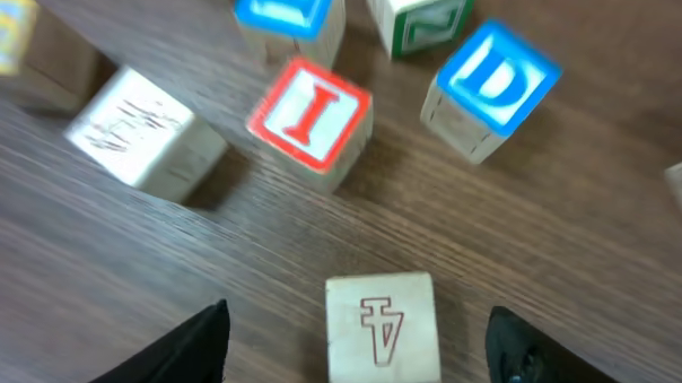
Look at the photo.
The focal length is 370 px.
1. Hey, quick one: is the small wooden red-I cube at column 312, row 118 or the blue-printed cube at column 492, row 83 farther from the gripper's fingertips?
the blue-printed cube
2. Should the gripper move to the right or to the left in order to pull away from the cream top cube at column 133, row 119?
right
